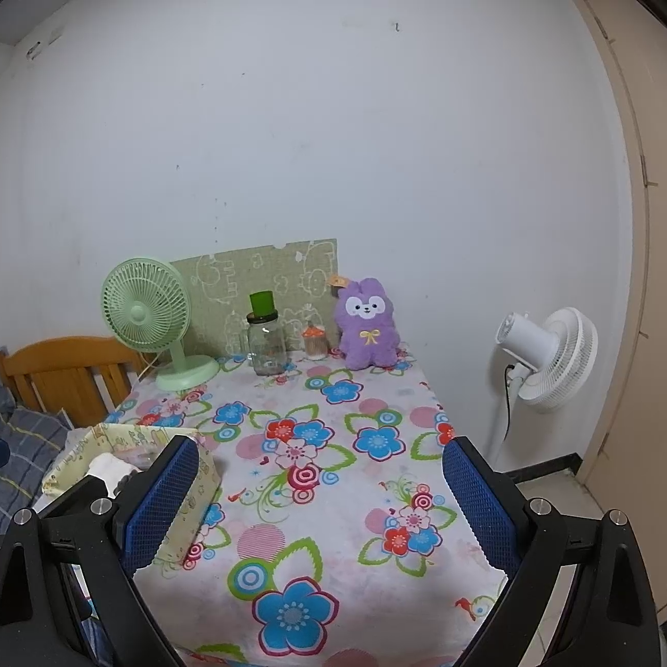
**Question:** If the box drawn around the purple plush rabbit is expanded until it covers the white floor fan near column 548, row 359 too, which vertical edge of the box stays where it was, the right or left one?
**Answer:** Left

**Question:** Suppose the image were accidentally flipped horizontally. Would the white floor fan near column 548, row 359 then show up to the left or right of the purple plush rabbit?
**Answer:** Left

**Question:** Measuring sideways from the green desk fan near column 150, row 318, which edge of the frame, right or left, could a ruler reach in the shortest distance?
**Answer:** Left

